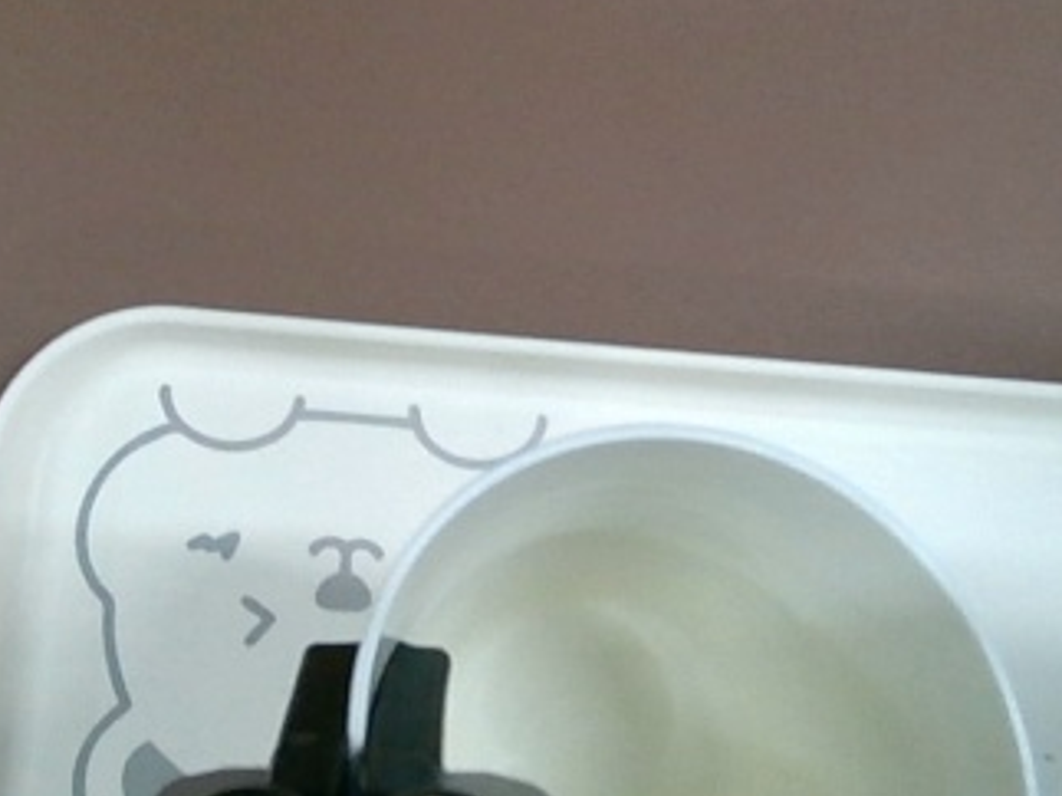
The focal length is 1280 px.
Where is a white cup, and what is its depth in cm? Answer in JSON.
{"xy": [685, 626], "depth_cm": 19.0}
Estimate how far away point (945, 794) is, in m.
0.158
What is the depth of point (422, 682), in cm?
15.3
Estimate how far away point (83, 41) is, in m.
0.274
